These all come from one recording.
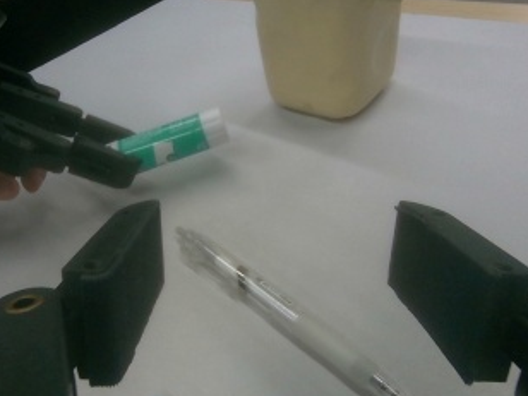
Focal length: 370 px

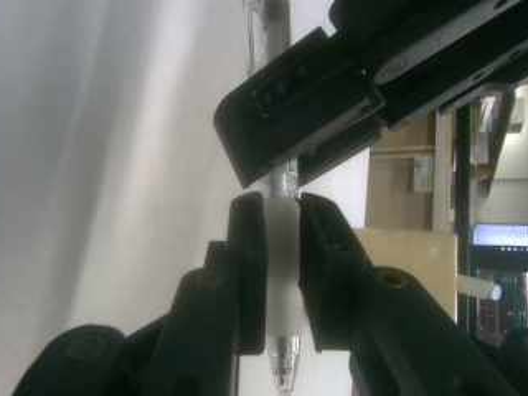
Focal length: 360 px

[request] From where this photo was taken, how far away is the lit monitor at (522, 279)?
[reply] About 134.6 centimeters.
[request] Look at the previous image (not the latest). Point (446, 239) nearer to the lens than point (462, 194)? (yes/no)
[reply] Yes.
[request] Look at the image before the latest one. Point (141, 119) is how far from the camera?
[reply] About 34.1 centimeters.
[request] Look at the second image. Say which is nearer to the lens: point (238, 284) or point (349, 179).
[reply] Point (238, 284).
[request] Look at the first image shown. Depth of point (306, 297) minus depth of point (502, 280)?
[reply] About 12.0 centimeters.
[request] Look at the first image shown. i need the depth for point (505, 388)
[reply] About 14.2 centimeters.
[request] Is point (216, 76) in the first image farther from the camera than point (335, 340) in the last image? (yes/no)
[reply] Yes.
